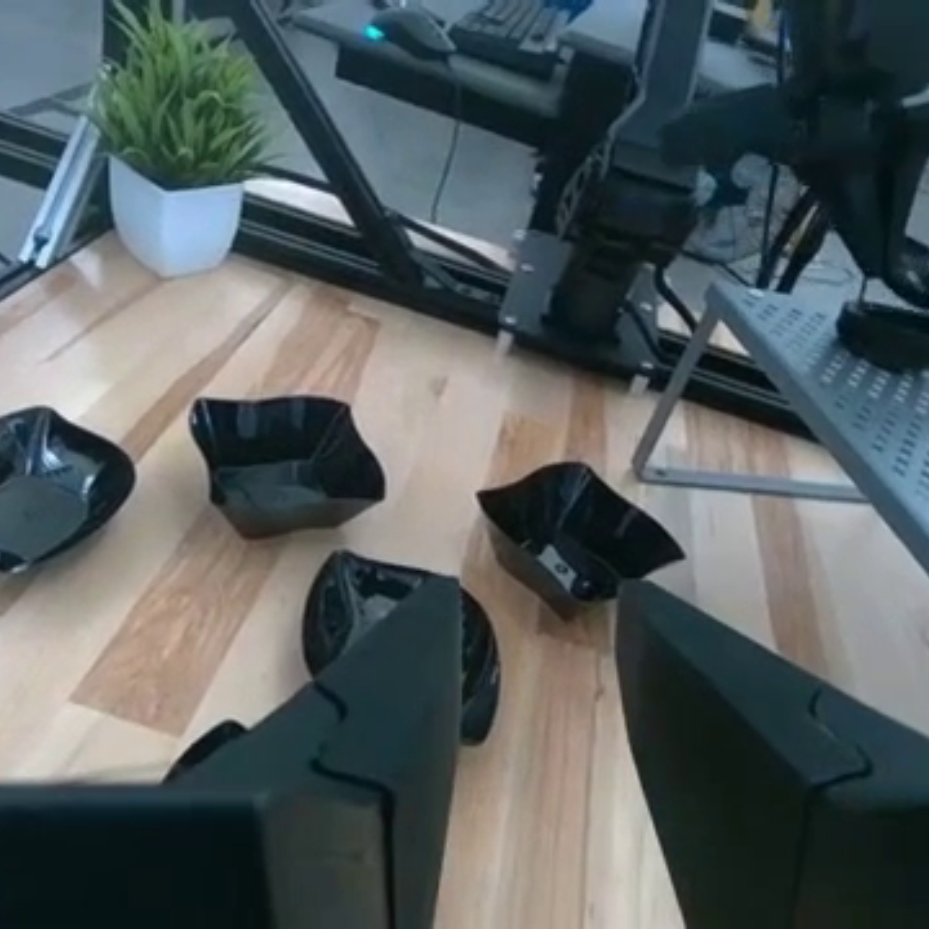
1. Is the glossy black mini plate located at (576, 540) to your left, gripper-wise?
no
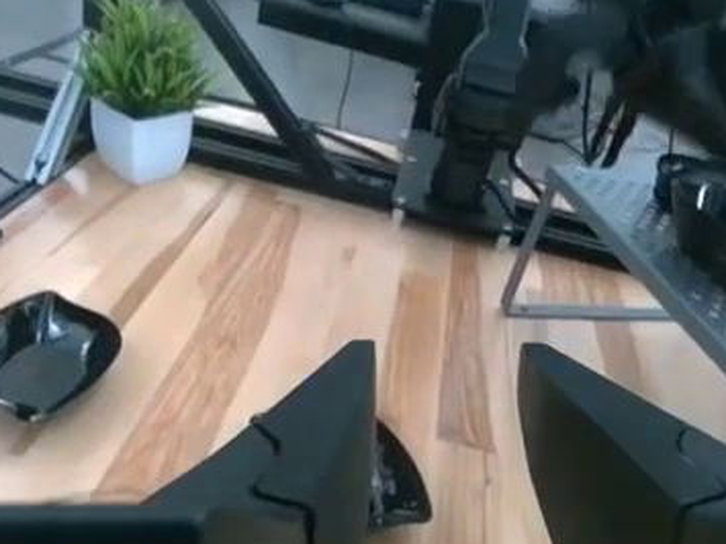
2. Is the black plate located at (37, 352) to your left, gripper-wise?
yes
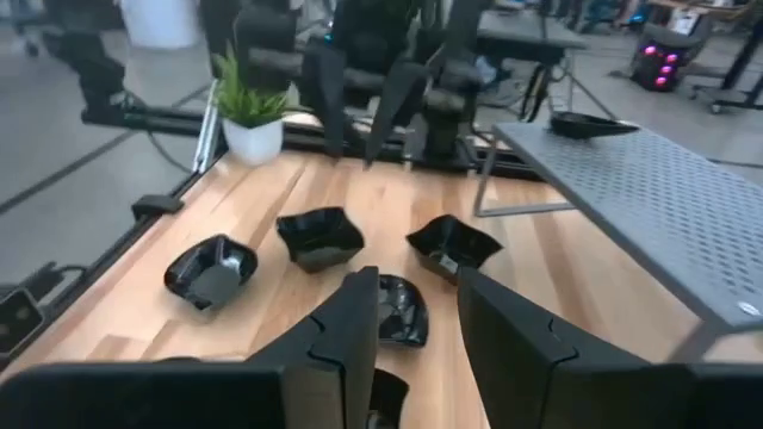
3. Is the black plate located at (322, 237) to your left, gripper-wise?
yes
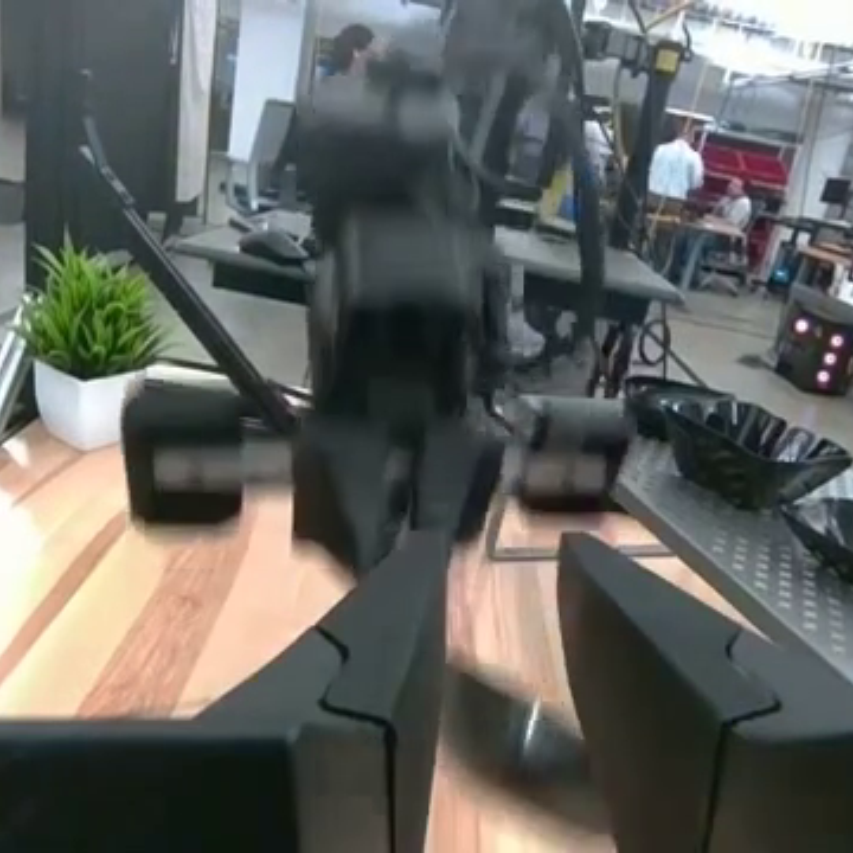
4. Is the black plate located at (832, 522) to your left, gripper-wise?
no
